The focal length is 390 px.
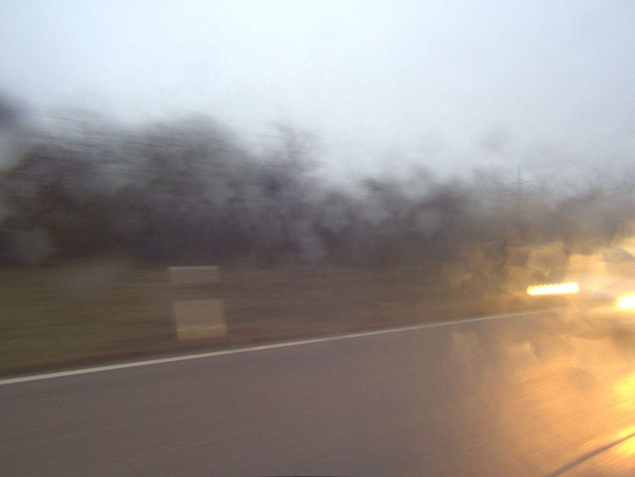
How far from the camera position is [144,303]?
24.6 feet

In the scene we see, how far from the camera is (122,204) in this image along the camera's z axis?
916cm

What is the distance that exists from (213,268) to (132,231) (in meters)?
2.01

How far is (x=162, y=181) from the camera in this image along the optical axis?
10.3 meters

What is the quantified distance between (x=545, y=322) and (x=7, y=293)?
9.83m

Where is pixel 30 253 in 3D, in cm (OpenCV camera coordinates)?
(-588, 29, 783)

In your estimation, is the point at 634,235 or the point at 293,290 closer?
the point at 293,290

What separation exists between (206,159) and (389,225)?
20.1 feet

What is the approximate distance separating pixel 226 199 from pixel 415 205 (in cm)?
803

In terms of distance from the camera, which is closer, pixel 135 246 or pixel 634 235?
pixel 135 246

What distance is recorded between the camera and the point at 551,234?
707 inches

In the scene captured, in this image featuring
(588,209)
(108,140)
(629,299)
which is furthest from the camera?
(588,209)

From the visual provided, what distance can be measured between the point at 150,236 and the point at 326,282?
4.49 m

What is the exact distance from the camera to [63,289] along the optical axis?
23.6ft

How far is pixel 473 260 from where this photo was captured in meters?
14.6

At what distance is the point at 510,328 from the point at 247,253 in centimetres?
630

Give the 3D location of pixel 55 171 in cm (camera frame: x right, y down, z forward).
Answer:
(-599, -146, 877)

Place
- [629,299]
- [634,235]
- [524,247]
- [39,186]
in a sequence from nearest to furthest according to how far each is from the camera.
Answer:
1. [629,299]
2. [39,186]
3. [524,247]
4. [634,235]

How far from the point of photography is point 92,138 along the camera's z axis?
384 inches

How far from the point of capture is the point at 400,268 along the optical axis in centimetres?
1231

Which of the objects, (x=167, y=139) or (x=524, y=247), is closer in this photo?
(x=167, y=139)

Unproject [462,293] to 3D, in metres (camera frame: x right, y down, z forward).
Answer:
(4.32, 1.58, 11.82)

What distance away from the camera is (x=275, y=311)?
27.3ft
